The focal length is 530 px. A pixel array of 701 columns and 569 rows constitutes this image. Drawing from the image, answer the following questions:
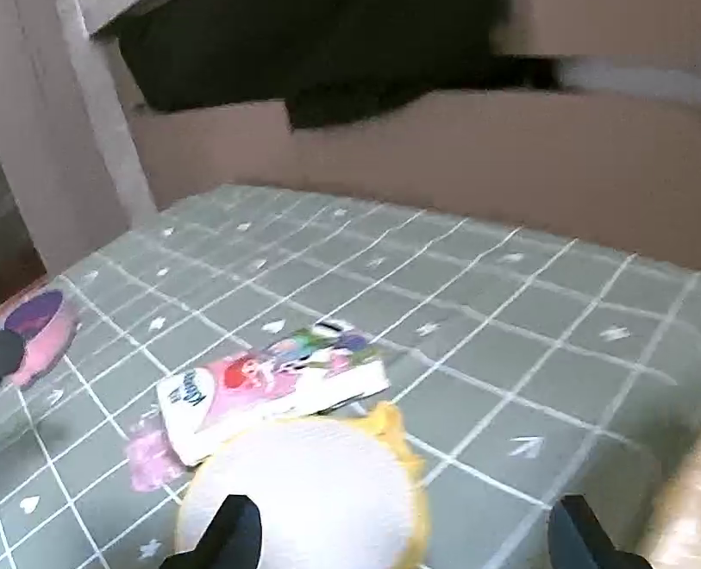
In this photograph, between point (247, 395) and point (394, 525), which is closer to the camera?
point (394, 525)

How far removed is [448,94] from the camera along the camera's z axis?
0.400 m

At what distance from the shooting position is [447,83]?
0.392 meters

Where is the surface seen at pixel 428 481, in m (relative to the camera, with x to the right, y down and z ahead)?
(0.033, 0.084, 0.215)

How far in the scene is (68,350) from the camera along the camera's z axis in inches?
15.48

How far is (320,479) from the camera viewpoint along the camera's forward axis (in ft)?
0.681

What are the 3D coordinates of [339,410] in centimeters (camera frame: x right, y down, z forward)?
(-0.6, 6.4, 26.4)

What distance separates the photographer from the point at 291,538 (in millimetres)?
185

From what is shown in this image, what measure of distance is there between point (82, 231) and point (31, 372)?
62.7cm

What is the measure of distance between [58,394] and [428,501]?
281mm

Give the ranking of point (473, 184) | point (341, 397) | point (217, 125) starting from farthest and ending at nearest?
point (217, 125) → point (473, 184) → point (341, 397)

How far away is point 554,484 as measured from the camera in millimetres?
196

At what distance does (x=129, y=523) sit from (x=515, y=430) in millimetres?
193

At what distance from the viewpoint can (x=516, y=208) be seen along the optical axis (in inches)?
15.96

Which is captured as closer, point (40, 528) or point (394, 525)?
point (394, 525)

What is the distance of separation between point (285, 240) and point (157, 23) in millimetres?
423

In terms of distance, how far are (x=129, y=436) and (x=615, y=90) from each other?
1.230ft

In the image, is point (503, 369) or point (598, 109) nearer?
point (503, 369)

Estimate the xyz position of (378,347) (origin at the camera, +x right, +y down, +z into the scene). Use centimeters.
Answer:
(1.6, 3.6, 30.8)

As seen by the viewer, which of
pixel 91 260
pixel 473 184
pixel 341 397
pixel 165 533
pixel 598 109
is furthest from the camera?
pixel 91 260

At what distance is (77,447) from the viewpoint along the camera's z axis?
28.4 centimetres

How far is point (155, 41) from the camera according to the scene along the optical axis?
2.175 feet

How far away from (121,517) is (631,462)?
24.4 cm
